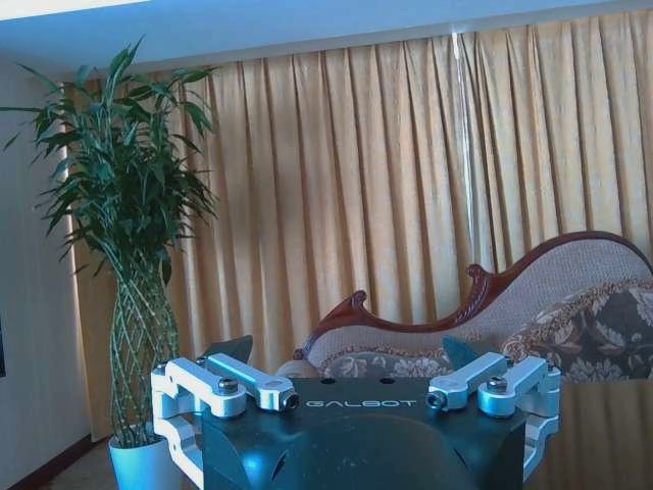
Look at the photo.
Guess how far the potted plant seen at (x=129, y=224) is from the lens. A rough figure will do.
1.8 meters or so.
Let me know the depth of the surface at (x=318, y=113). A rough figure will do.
Somewhere near 2.5 meters.
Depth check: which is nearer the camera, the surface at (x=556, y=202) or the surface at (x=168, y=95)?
The surface at (x=168, y=95), it seems.
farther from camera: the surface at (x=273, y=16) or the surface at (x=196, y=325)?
The surface at (x=196, y=325) is further away.
